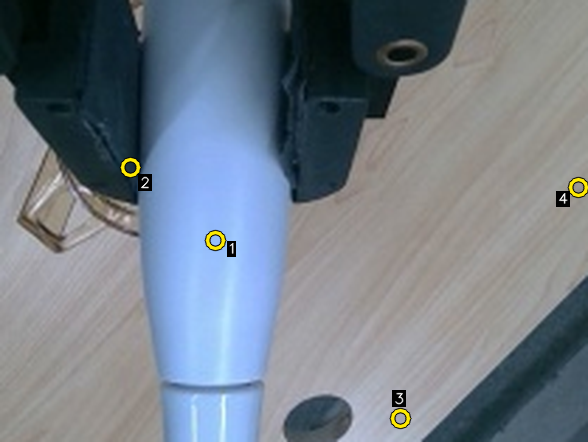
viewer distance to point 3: 17.5in
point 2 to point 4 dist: 14.0in
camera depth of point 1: 3.6in
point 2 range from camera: 3.7in
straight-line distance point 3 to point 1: 15.2in
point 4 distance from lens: 15.2in
